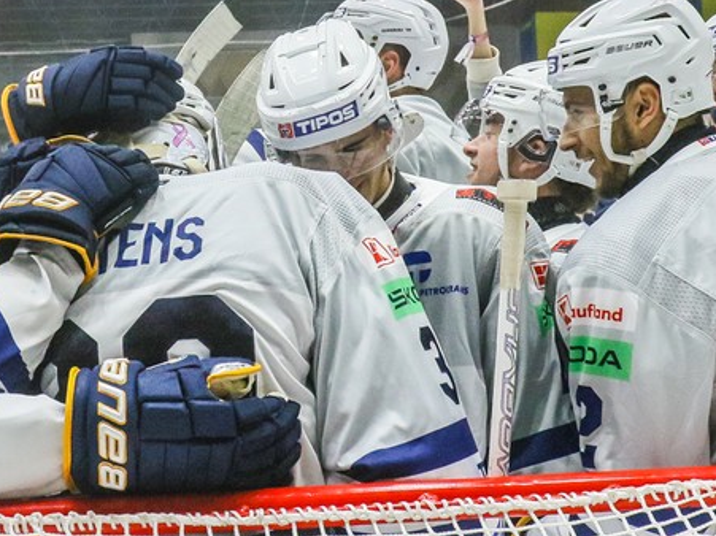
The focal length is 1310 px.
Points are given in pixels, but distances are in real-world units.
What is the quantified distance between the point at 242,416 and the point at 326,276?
0.42 metres

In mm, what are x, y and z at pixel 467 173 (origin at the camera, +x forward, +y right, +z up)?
(3197, 261, 229)

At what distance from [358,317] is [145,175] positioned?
0.96ft

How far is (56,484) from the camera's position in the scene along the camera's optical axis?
3.78 ft

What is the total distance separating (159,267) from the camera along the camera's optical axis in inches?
58.7

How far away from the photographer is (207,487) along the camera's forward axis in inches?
44.9

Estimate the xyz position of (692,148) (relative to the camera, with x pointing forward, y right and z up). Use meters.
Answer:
(1.92, 0.47, 0.17)

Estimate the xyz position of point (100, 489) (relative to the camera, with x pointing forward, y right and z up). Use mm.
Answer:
(1132, -223, -192)

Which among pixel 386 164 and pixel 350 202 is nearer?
pixel 350 202

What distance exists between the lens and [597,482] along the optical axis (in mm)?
1174

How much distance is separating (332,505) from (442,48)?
2414mm

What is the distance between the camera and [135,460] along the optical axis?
1118 millimetres

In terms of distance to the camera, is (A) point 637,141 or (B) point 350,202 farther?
(A) point 637,141

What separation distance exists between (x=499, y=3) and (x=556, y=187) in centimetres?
884

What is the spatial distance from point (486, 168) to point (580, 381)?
1.29 m

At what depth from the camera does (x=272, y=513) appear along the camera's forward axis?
1.12m

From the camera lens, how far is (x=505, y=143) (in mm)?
2886

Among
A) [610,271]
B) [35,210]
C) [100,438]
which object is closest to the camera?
[100,438]

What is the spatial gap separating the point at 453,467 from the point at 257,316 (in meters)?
0.28

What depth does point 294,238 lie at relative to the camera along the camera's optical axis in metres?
1.54

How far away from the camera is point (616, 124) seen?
197cm

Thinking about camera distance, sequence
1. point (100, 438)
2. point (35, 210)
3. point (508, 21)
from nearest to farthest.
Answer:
point (100, 438) < point (35, 210) < point (508, 21)

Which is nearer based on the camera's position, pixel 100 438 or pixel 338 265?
pixel 100 438
